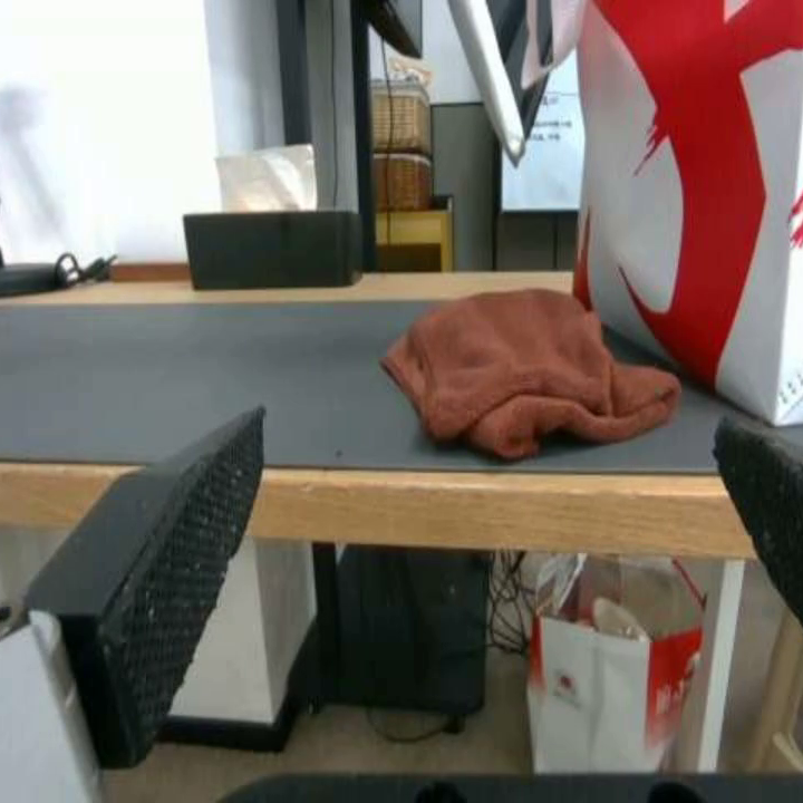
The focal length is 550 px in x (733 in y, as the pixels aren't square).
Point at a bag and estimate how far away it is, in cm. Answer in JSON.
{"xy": [602, 650], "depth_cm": 88.2}
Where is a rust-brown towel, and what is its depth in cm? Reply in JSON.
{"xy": [497, 369], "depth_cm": 25.2}
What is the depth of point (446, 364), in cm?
30.5
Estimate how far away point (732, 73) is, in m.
0.283
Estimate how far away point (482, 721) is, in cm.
111.4
